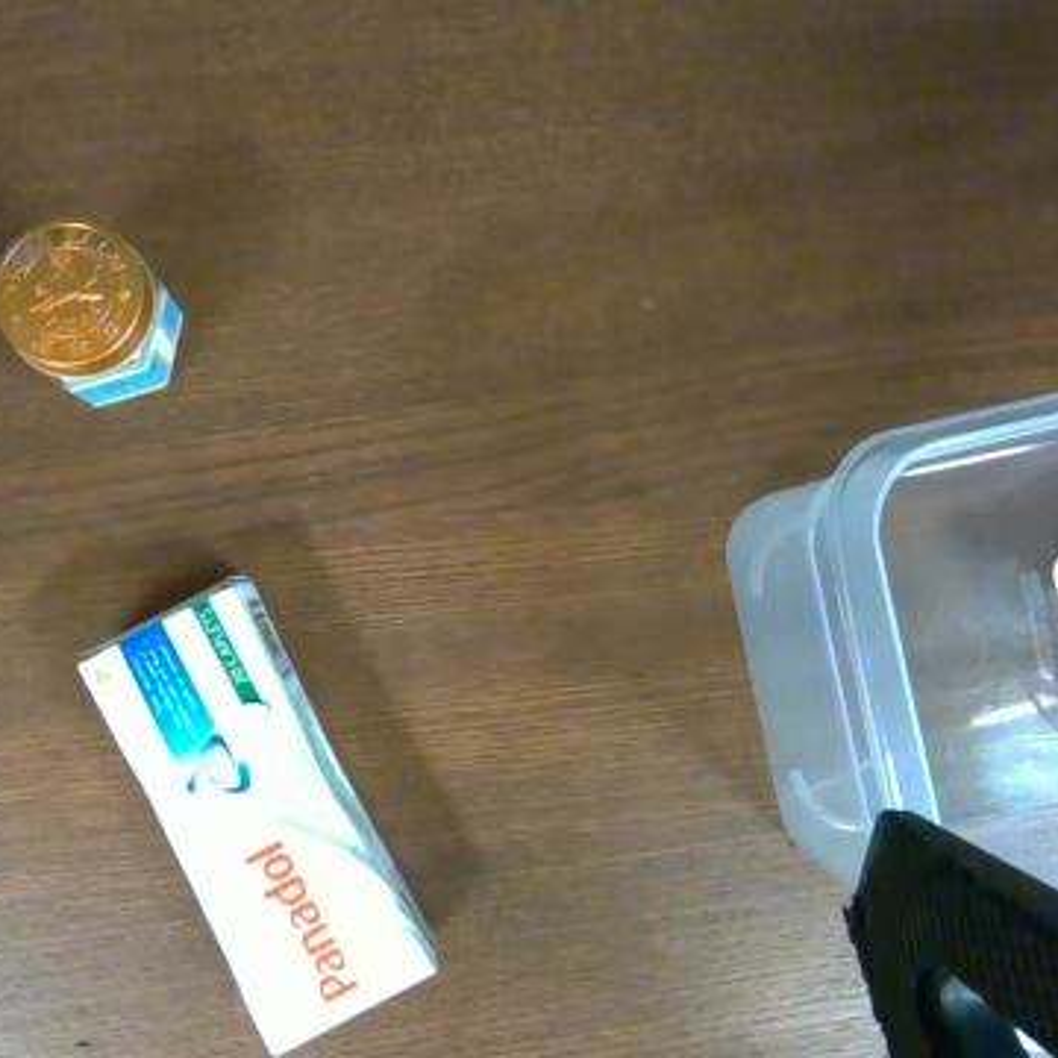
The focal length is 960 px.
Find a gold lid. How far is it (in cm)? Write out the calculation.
Location: (72, 289)
Endpoints: (73, 221), (73, 374)
Size in pixels = 374 - 221 = 153 px
Actual size ≈ 3.8 cm
Distance from the camera = focal length * actual size / size in pixels = 960 * 3.8 / 153 = 23.8 cm
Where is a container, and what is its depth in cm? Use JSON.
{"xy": [968, 759], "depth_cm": 29.4}
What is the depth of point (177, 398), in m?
0.292
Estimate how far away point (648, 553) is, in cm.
29.4
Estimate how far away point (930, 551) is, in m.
0.296
